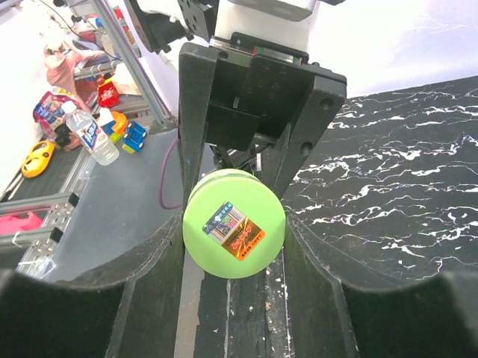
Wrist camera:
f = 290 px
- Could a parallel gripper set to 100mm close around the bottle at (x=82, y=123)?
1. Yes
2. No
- 1. Yes
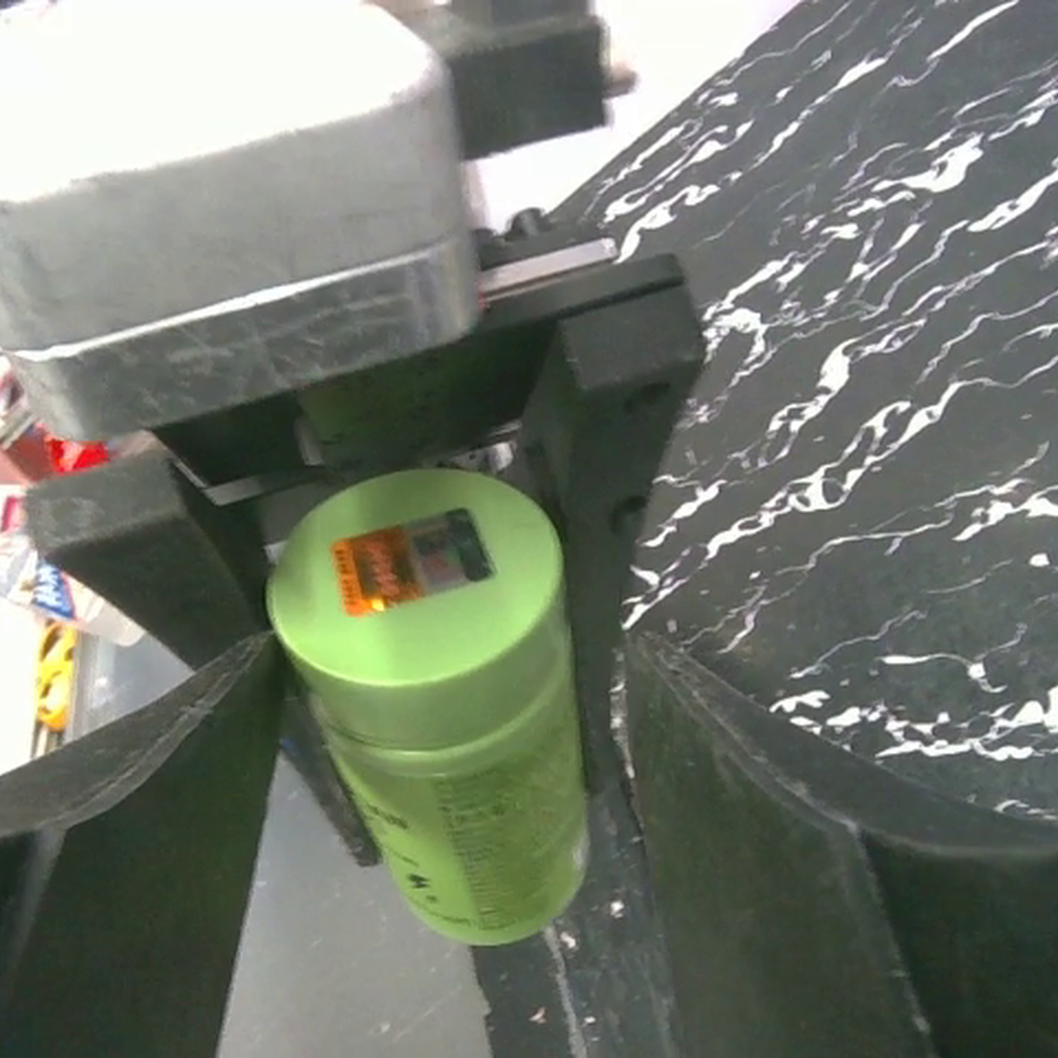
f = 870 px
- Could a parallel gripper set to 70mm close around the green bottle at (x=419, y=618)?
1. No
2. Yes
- 2. Yes
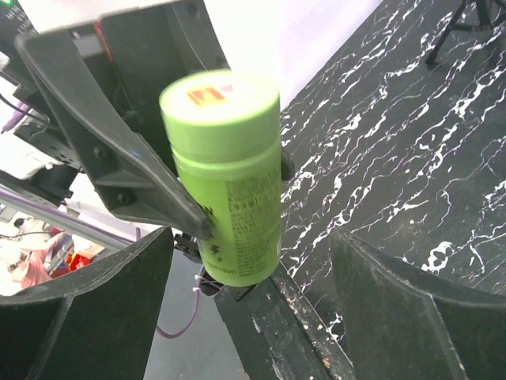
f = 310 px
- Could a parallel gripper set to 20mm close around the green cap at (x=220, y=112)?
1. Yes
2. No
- 2. No
